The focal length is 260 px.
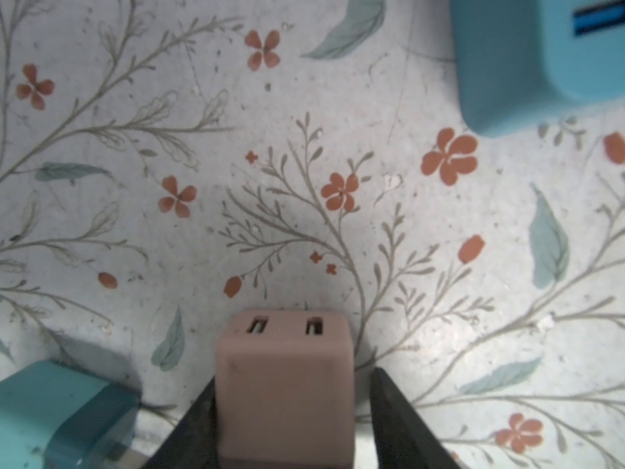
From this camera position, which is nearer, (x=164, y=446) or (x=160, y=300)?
(x=164, y=446)

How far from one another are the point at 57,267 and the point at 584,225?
0.612ft

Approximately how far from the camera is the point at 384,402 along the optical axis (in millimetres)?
78

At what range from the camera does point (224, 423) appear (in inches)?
2.90

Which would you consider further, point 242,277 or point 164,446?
point 242,277

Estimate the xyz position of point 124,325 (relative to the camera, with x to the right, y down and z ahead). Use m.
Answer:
(-0.074, 0.033, 0.100)

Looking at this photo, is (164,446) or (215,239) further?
(215,239)

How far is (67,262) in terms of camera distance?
0.319 ft

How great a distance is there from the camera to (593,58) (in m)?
0.055

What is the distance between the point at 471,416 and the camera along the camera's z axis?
9.9 centimetres

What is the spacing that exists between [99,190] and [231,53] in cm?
6.6

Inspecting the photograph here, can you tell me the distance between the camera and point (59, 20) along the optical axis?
85 mm

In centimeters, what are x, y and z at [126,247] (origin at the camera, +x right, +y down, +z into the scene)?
(-7.0, 0.5, 9.5)

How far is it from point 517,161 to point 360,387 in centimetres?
8.9

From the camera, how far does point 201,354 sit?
0.329ft

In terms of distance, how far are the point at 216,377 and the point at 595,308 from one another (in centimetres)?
12.3

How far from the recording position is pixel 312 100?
3.38 inches

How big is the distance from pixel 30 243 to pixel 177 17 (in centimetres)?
9.7

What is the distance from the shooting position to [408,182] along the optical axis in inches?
3.48

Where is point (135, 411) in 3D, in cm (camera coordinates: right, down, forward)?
(-7.1, 6.6, 10.2)
